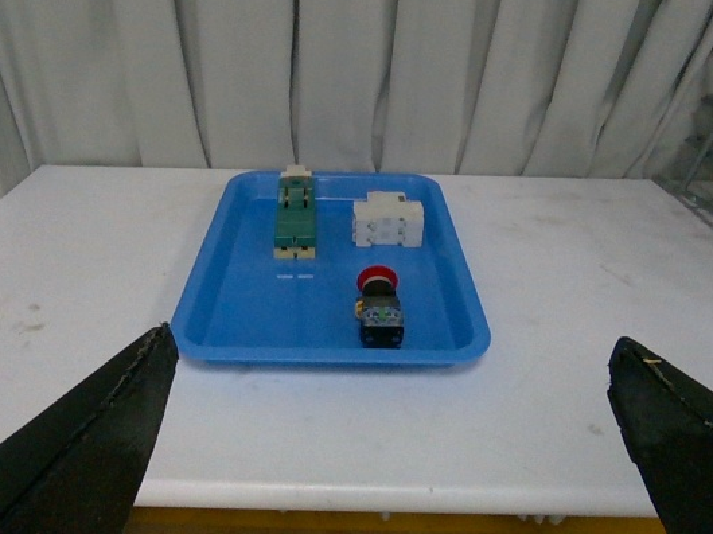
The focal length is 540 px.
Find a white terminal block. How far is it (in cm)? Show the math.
Pixel: (388, 218)
Edges: (354, 219), (423, 219)
Size in the image = 423 - 354 = 69 px
Actual size ≈ 7.4 cm
Distance = focal length * actual size / size in the image = 540 * 7.4 / 69 = 57.9 cm
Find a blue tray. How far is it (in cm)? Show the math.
Pixel: (253, 306)
Edges: (193, 266), (468, 270)
Size in the image = sqrt((468 - 193)^2 + (270 - 266)^2) = 275 px
Actual size ≈ 25.8 cm
Distance = focal length * actual size / size in the image = 540 * 25.8 / 275 = 50.7 cm
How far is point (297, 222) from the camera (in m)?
0.581
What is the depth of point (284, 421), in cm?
39.6
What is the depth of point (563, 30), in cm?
64.6
